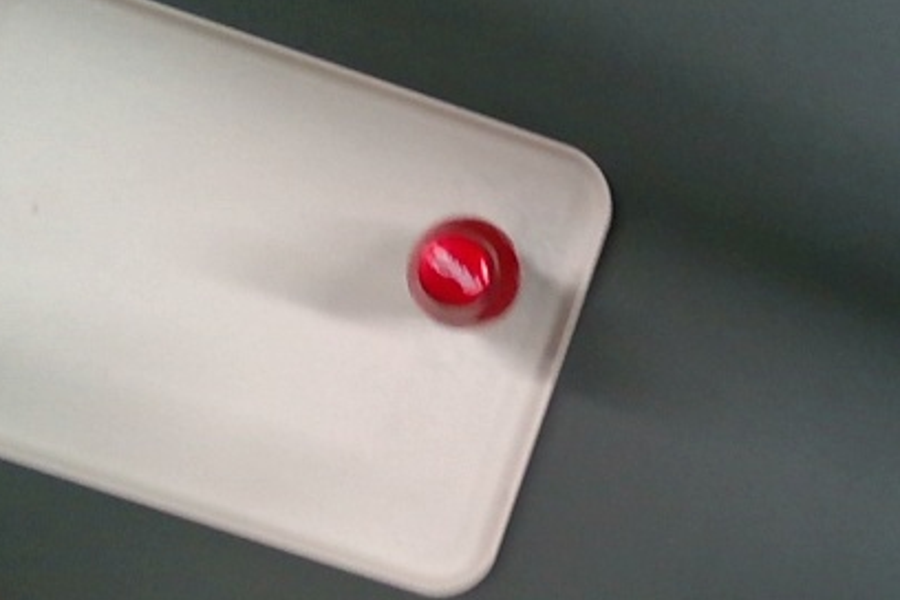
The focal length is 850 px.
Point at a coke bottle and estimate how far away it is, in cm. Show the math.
Location: (464, 270)
Edges: (426, 233), (504, 311)
Apparent span = sqrt((504 - 426)^2 + (311 - 233)^2) = 110 px
Physical span ≈ 5.1 cm
Distance = focal length * physical span / apparent span = 850 * 5.1 / 110 = 39.4 cm
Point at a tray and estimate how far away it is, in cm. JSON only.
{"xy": [142, 248], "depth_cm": 48.2}
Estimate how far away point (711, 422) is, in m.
0.502
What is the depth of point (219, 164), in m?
0.481
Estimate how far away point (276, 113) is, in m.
0.481
